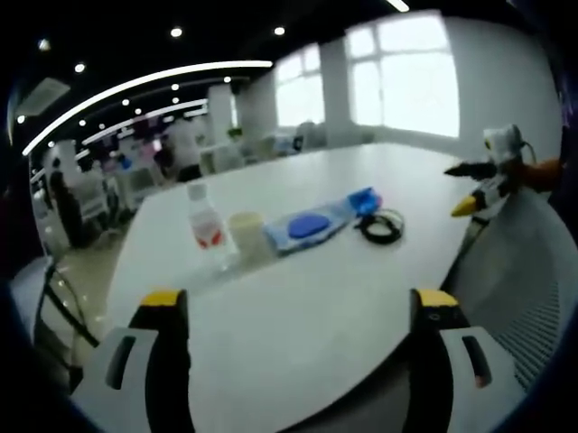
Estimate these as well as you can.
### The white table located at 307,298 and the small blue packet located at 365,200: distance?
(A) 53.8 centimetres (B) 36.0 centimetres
B

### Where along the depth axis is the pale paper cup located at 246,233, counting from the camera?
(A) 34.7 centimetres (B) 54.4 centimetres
A

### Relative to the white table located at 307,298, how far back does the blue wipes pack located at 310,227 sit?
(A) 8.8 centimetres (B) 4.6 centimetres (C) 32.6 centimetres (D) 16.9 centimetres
D

